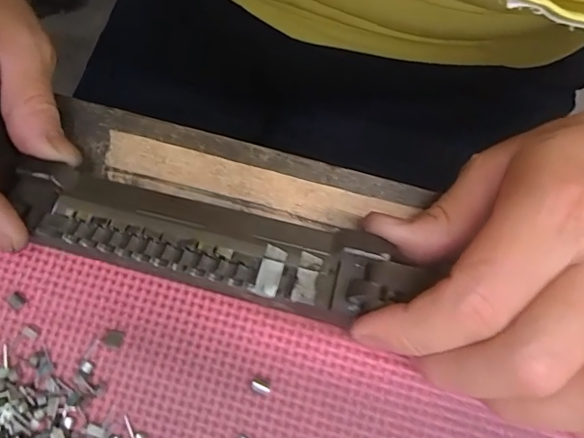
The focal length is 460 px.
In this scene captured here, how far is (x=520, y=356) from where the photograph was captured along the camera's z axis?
12.4 centimetres

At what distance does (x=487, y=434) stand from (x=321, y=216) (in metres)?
0.10

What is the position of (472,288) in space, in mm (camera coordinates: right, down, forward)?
(50, 19, 130)

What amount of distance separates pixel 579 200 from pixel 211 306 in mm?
128

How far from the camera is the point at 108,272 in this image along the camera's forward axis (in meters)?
0.18

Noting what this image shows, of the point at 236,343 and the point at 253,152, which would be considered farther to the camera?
the point at 253,152

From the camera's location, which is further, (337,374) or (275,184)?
(275,184)

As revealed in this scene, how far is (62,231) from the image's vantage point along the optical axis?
0.564 feet

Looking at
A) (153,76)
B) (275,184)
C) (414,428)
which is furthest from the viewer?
(153,76)

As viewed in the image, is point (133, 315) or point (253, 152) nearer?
point (133, 315)

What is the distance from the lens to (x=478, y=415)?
171mm

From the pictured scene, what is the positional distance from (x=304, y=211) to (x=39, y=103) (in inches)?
4.64

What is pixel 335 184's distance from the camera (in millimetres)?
199

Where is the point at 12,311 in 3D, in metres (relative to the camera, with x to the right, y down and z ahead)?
(-0.110, 0.037, 0.178)

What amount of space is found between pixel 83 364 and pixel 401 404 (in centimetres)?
12.0

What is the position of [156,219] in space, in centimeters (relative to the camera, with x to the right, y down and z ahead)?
(-5.2, 0.0, 17.5)

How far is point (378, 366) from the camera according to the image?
175 mm

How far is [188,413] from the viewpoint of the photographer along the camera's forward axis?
173 millimetres

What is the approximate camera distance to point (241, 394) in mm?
173

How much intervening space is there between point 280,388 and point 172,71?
0.34 metres

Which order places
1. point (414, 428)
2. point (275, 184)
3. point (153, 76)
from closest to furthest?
point (414, 428) < point (275, 184) < point (153, 76)

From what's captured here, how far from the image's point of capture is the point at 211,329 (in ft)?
0.58

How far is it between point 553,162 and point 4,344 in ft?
0.68
